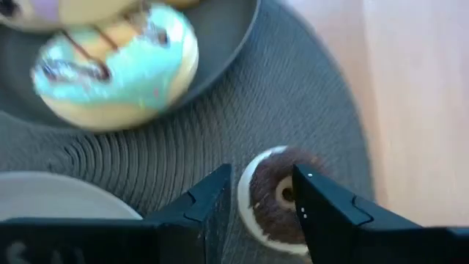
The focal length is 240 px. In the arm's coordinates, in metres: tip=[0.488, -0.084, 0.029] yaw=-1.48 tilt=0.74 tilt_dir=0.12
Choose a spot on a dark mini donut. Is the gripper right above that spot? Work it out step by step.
Dark mini donut: at (272, 202)
Where the gripper would land: (257, 178)
Error right in the picture: about 0.006 m
Error up in the picture: about -0.011 m
Picture right, in the arm's axes = (cos(yaw), sin(yaw)) = (cos(-1.48), sin(-1.48)) = (0.091, -0.996)
Picture up, in the arm's axes = (-sin(yaw), cos(yaw)) = (0.996, 0.091)
Move = error right * picture right + error up * picture up = 0.006 * (0.091, -0.996) + (-0.011) * (0.996, 0.091) = (-0.010, -0.007) m
Target = tip + move = (0.488, -0.084) + (-0.010, -0.007) = (0.478, -0.091) m
Length of the move = sqrt((-0.010)^2 + (-0.007)^2) = 0.012 m
Lined up (within 0.02 m)? 0.012 < 0.02, so yes
